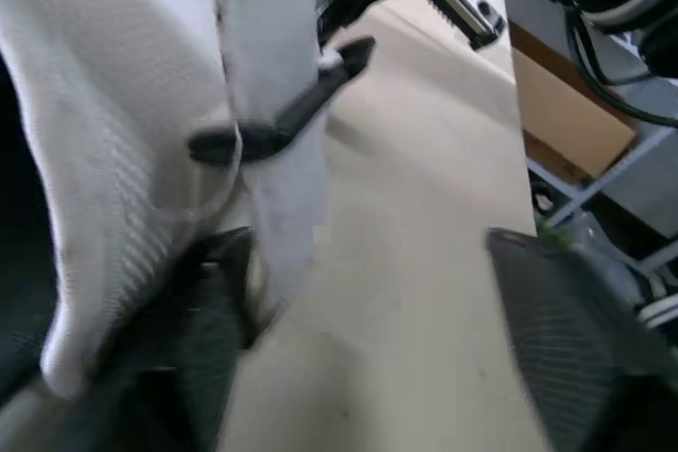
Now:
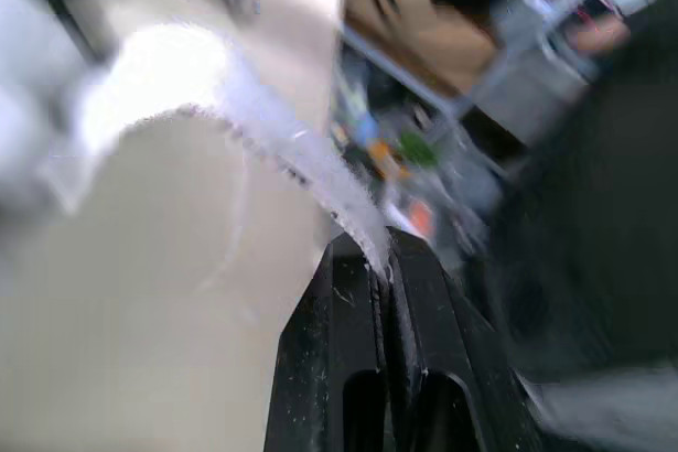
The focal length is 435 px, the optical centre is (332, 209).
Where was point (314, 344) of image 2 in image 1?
on the gripper
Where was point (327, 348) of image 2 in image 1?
on the gripper
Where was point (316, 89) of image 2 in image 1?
[513, 161]
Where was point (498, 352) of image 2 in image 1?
on the gripper
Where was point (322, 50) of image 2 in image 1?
[511, 122]
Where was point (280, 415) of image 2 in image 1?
on the gripper
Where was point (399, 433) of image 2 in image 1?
on the gripper
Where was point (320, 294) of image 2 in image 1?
on the gripper
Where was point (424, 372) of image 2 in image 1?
on the gripper
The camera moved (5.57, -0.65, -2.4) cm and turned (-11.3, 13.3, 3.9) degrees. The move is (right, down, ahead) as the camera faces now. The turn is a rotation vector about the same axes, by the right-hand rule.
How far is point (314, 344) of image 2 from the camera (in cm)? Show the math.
In image 1: it moves with the camera, so can't triangulate
Estimated depth ≈ 6.2 cm
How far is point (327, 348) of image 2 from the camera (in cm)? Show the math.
In image 1: it moves with the camera, so can't triangulate
Estimated depth ≈ 6.1 cm
